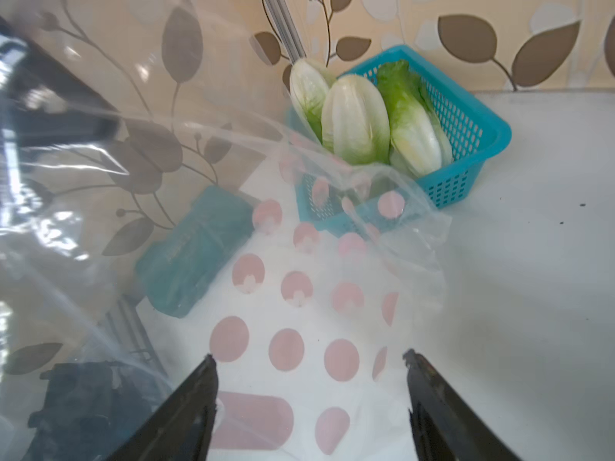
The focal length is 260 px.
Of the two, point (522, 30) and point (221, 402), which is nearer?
point (221, 402)

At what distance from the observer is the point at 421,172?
0.37 m

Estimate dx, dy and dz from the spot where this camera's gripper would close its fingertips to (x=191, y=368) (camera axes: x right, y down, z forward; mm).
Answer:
(-179, 149, 304)

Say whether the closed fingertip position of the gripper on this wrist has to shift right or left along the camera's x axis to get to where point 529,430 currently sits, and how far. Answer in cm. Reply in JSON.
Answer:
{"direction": "right", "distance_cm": 19.5}

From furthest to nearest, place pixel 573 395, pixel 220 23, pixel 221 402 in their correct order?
pixel 220 23
pixel 221 402
pixel 573 395

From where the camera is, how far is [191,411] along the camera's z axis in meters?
0.08

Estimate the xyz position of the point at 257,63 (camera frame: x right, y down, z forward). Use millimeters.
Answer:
(-131, -411, 671)

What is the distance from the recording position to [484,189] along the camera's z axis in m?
0.37

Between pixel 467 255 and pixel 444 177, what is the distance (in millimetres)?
100

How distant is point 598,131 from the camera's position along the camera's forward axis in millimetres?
346

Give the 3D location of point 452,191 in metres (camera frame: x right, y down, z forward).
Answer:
(0.192, -0.049, 0.343)

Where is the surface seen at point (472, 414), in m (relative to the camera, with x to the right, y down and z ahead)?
(0.043, 0.044, 0.067)

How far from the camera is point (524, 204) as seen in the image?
33.5 centimetres

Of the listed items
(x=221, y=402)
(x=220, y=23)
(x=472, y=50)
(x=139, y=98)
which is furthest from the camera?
(x=220, y=23)

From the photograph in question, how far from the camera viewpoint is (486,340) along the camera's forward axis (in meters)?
0.28

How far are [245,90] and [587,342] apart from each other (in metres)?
0.74

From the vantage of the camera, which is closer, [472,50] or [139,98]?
[472,50]

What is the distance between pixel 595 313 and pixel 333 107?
34.8cm

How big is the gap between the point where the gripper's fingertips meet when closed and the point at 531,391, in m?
0.27

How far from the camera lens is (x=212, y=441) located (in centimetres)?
31.3

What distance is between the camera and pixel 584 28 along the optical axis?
1.192ft

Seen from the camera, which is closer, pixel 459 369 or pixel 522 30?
pixel 459 369

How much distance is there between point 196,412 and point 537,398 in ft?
1.00

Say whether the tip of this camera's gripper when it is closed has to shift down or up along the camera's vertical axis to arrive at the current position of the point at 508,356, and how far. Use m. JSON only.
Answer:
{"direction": "down", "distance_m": 0.070}

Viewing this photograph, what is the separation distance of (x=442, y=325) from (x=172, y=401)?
0.31 metres

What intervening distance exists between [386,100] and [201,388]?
41.2cm

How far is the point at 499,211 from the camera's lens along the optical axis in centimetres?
34.4
